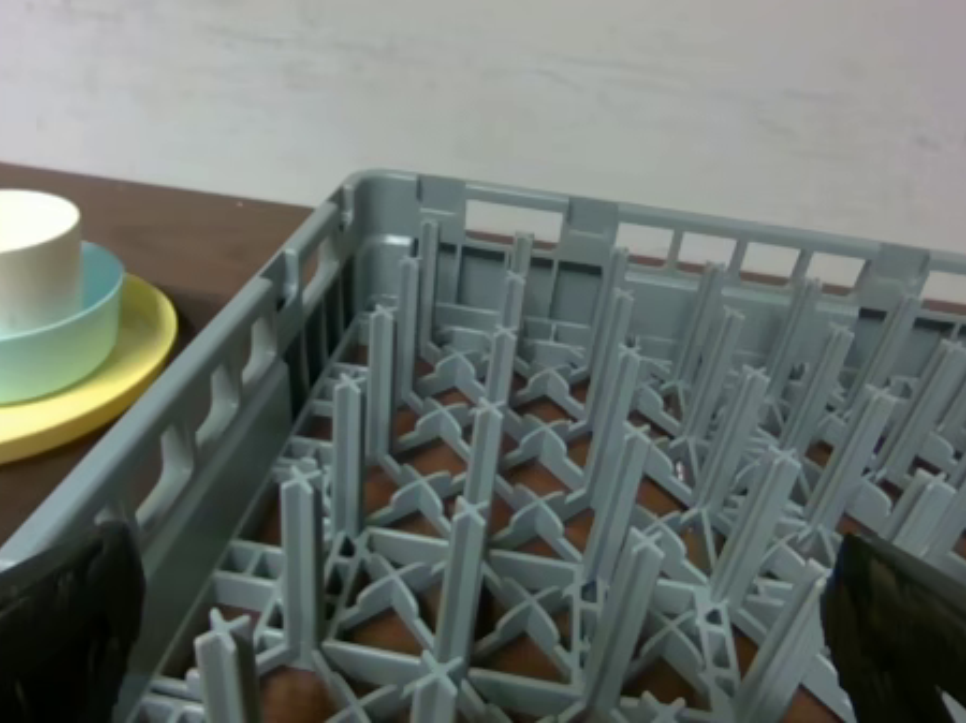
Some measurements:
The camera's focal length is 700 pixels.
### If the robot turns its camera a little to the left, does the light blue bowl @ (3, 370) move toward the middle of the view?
yes

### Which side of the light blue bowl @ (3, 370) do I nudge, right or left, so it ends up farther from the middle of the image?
right

